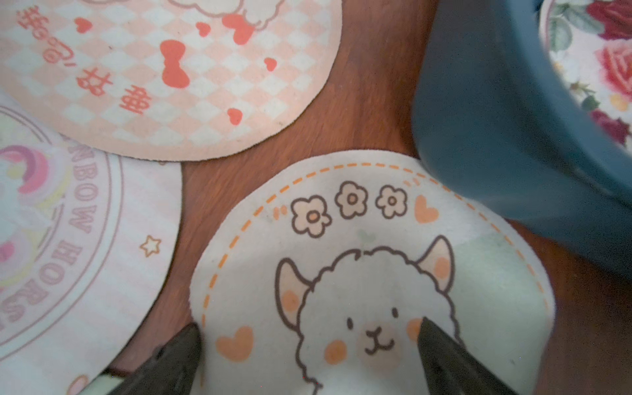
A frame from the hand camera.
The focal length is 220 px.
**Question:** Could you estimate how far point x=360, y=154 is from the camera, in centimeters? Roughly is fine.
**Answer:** Approx. 12cm

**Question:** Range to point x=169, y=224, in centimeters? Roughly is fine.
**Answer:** Approx. 10cm

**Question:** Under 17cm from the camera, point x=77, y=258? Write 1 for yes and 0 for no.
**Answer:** 1

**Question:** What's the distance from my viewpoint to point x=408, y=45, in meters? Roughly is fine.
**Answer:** Approx. 0.13m

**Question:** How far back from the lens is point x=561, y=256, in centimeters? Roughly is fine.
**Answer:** Approx. 13cm

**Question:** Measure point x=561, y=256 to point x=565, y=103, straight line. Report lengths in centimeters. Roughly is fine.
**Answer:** Approx. 13cm

